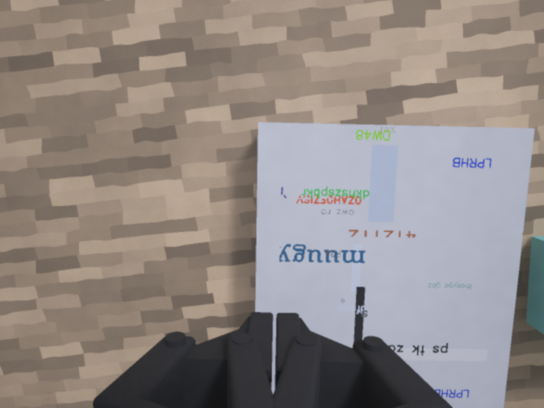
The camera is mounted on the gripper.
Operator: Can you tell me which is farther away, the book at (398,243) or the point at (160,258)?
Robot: The point at (160,258).
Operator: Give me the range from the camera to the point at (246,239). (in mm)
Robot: 251 millimeters.
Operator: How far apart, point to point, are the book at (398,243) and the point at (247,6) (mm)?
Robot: 163 millimeters.
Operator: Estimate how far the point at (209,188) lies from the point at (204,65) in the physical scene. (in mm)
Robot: 74 millimeters.
